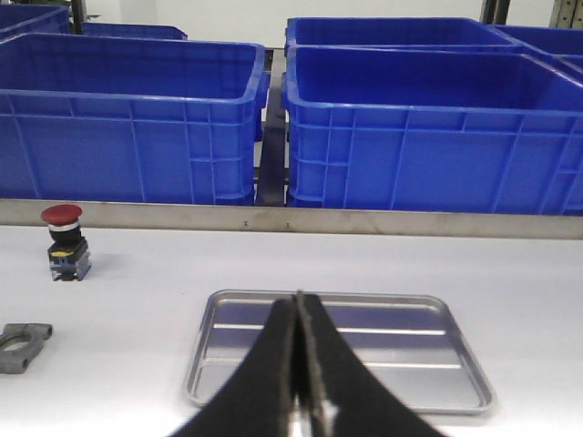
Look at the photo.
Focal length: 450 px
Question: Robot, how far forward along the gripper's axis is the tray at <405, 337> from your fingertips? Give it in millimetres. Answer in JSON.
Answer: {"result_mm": 250}

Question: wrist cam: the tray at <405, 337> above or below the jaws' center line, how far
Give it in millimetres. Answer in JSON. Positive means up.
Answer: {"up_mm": -186}

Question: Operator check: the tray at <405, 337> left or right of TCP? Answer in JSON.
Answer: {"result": "right"}

